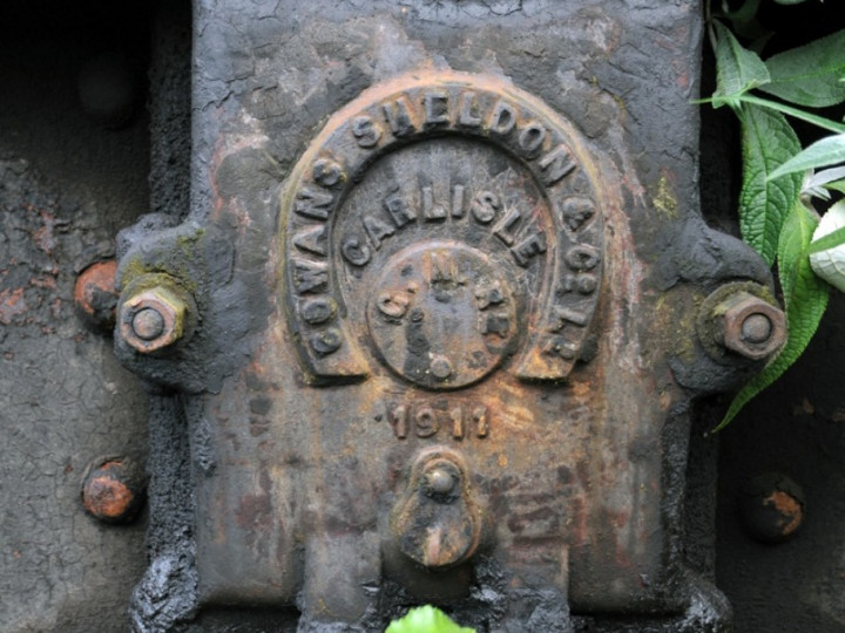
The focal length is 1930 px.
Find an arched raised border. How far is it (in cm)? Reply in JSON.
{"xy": [418, 123], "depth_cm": 96.2}
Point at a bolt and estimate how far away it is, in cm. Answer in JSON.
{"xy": [771, 508], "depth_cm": 112.4}
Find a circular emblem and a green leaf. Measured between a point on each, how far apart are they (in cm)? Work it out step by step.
Circular emblem: pixel (444, 235), depth ≈ 96.7 cm
Green leaf: pixel (796, 301), depth ≈ 100.9 cm
Gap in the image plane ≈ 18.7 cm
Depth gap = 100.9 − 96.7 = 4.2 cm
Distance = √(gap in the image plane² + depth gap²) = √(18.7² + 4.2²) = 19.2 cm
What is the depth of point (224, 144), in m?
0.970
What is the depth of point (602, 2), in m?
0.978
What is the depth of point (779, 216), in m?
1.003
